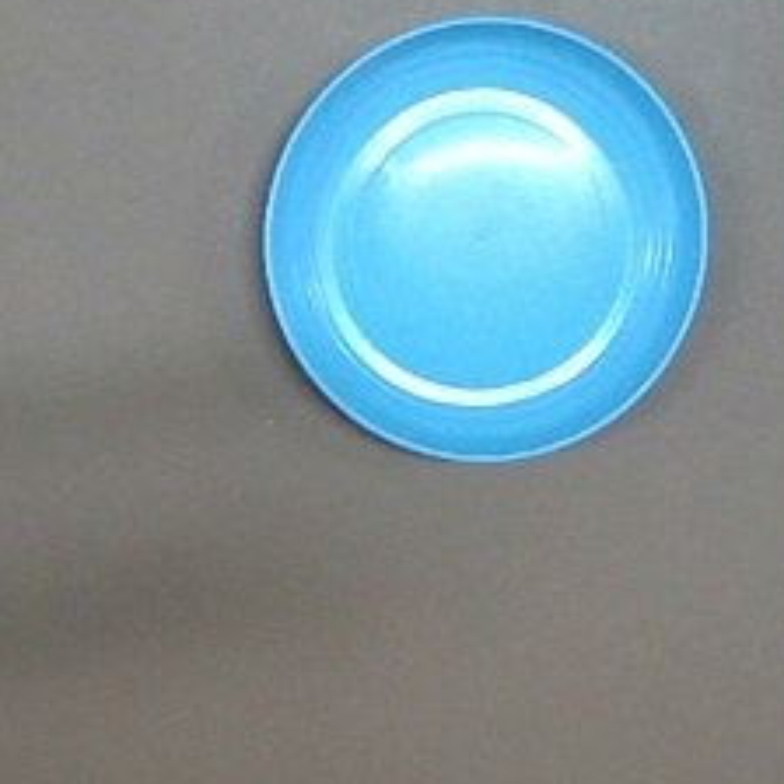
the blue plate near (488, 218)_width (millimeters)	196
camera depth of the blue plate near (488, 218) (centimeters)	62
